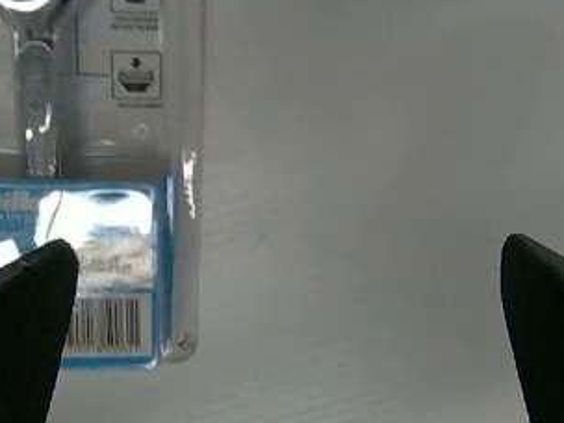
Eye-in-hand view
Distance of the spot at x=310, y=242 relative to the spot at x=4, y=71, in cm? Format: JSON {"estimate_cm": 12.2}
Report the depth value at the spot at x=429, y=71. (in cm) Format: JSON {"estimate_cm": 25.0}
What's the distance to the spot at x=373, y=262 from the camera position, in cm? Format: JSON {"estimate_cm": 27.7}
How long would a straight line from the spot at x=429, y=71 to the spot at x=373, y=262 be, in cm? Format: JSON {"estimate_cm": 7.5}
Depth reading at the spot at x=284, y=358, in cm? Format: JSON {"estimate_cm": 29.0}
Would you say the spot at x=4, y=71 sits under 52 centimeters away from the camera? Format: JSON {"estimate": true}
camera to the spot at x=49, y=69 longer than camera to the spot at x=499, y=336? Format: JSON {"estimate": false}
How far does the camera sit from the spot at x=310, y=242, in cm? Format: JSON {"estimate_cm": 27.1}
